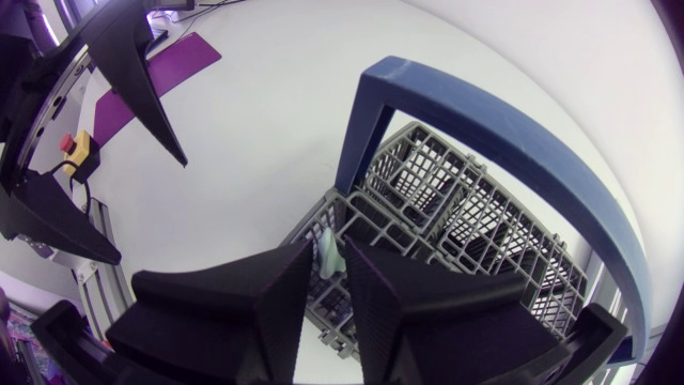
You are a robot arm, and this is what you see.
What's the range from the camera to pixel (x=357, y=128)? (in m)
0.089 m

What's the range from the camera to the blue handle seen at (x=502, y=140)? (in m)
0.045 m

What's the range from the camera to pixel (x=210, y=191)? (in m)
0.277 m

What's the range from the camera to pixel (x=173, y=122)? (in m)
0.337 m

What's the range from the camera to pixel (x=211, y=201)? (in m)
0.271 m

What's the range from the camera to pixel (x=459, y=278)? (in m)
0.049 m

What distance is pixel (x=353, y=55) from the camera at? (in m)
0.409 m

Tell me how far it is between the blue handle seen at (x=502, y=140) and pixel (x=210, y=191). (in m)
0.302 m

